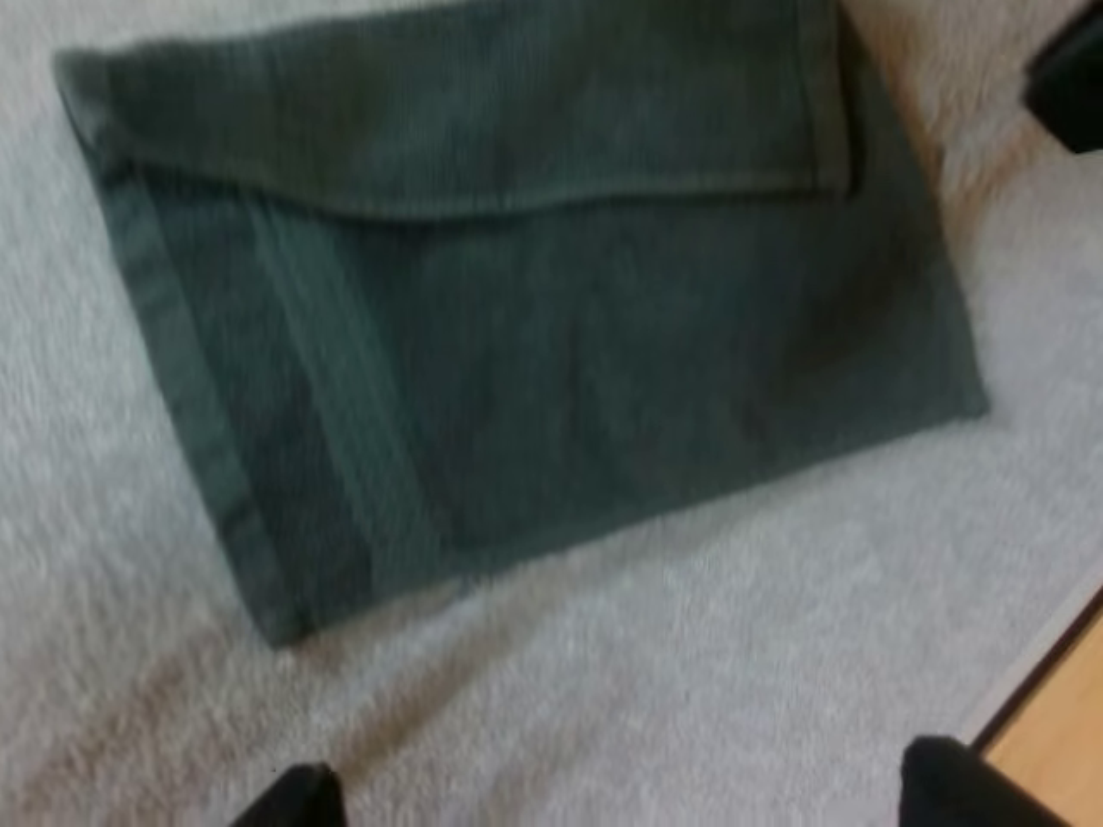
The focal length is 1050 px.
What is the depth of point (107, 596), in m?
0.330
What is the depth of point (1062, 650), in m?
0.374
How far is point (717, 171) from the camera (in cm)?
37.7
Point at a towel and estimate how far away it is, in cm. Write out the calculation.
Pixel: (517, 312)
Opposite edges: (148, 357), (892, 110)
Size in the image = √((892 − 148)² + (357 − 110)²) = 784 px
Real size ≈ 27.8 cm
Depth = focal length × real size ÷ size in the image = 1050 × 27.8 ÷ 784 = 37.2 cm
